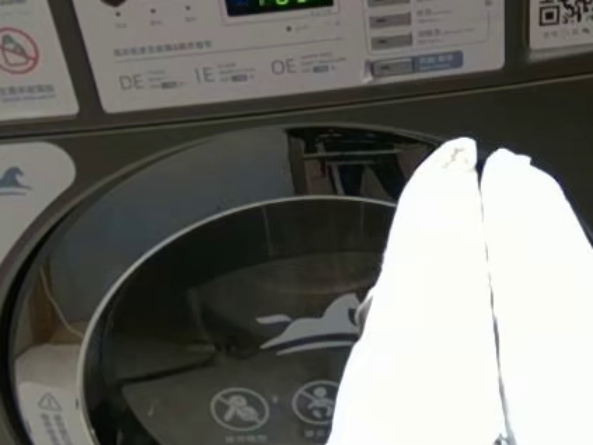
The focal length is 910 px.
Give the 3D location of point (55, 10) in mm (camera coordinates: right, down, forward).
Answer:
(-153, -136, 617)

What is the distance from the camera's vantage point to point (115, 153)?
2.237ft

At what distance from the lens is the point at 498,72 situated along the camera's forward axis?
648 mm

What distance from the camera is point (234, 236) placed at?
0.74 metres

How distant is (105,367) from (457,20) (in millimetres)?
428

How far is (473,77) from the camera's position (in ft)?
2.13

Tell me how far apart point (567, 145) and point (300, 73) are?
0.694 feet

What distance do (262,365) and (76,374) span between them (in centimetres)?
15.9

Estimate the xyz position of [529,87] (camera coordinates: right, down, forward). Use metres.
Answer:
(0.169, -0.098, 0.658)

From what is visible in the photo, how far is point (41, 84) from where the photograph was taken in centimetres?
65.0

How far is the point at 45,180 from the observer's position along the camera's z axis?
0.70 meters

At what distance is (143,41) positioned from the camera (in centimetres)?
62.9

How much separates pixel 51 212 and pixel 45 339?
0.14 metres

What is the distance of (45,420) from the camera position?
84.7 cm

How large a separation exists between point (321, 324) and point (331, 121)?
210mm

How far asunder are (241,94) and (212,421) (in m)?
0.35

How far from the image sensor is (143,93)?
25.61 inches

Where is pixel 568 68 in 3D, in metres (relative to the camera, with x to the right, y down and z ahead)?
(0.197, -0.111, 0.651)
